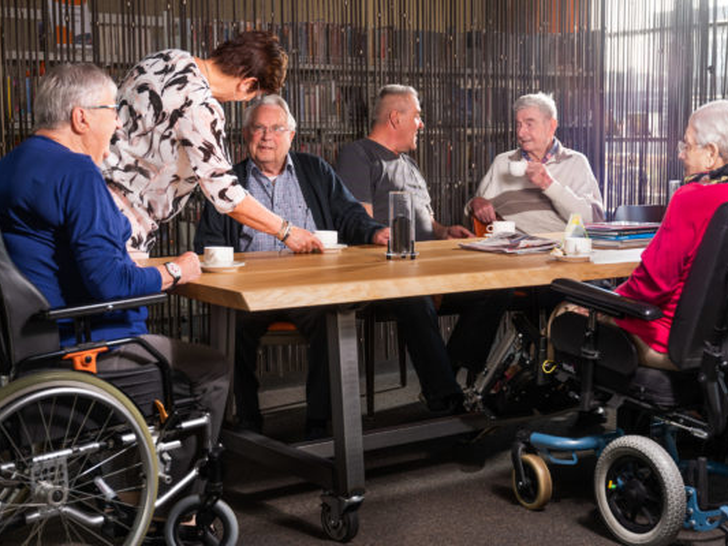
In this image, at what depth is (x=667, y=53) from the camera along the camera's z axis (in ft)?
17.1

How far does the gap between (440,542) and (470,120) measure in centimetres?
285

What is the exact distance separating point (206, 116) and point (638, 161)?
10.5 ft

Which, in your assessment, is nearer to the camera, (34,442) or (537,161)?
(34,442)

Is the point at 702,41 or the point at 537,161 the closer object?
the point at 537,161

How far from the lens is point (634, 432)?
2.72 m

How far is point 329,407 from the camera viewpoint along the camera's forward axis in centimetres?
326

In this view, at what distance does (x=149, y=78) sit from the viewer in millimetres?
2781

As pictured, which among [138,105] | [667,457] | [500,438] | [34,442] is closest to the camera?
[34,442]

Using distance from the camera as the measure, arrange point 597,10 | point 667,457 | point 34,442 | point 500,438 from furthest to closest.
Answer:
point 597,10 → point 500,438 → point 667,457 → point 34,442

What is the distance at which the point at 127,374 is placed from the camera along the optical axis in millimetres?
2130

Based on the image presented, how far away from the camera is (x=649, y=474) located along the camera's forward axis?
2425 mm

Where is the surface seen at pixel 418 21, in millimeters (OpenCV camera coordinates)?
(277, -1277, 4720)

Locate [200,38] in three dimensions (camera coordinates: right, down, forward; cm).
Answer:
(-72, -103, 407)

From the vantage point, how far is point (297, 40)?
438 centimetres

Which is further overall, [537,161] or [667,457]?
[537,161]

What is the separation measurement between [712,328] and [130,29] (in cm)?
273

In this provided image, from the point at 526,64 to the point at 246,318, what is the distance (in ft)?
8.09

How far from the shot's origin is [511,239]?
318 cm

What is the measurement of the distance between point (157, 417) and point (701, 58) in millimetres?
4190

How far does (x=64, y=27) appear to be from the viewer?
150 inches

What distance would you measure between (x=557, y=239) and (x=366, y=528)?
4.22 ft

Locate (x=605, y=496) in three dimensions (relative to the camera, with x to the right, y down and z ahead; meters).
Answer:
(0.65, 0.60, 2.52)
